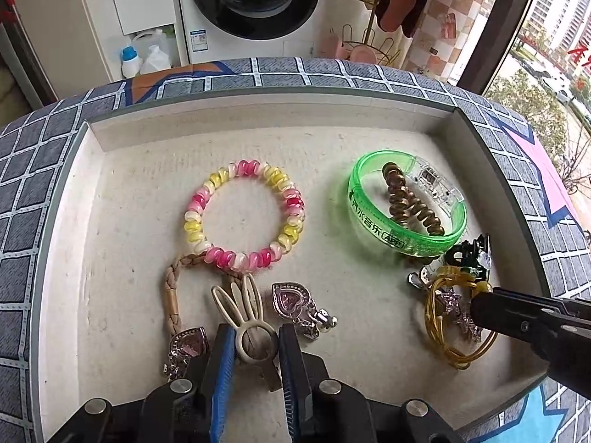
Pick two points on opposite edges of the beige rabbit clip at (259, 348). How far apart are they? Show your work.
True size ≈ 5.5 cm
Endpoints: (231, 283), (277, 389)
Apparent size = √((277 - 231)² + (389 - 283)²) = 116 px
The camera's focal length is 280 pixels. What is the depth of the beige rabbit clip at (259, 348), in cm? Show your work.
Distance from the camera = focal length × true size / apparent size = 280 × 5.5 / 116 = 13.3 cm
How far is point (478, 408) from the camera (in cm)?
11.5
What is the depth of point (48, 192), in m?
0.173
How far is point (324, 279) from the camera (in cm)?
14.3
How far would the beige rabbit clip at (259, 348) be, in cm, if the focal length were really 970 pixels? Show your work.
Distance from the camera = focal length × true size / apparent size = 970 × 5.5 / 116 = 46.0 cm
